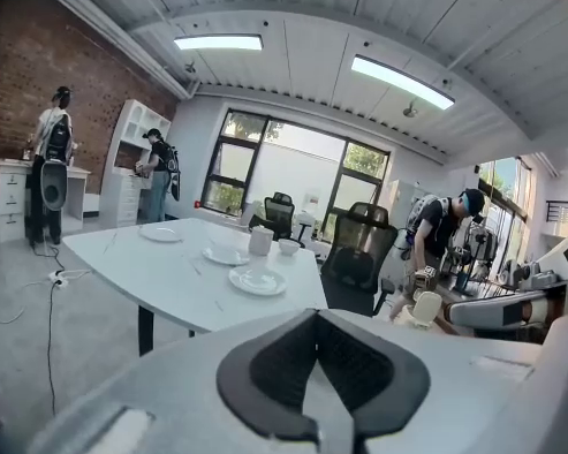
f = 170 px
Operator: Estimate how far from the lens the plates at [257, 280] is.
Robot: Close to 45.2 centimeters.
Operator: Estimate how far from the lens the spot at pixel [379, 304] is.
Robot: Close to 98.7 centimeters.
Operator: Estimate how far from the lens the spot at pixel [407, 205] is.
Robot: Close to 245.5 centimeters.
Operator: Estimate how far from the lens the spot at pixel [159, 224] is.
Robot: Close to 68.8 centimeters.
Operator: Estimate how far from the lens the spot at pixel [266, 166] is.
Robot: Close to 340.4 centimeters.
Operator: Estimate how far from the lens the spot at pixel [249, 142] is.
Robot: Close to 339.6 centimeters.
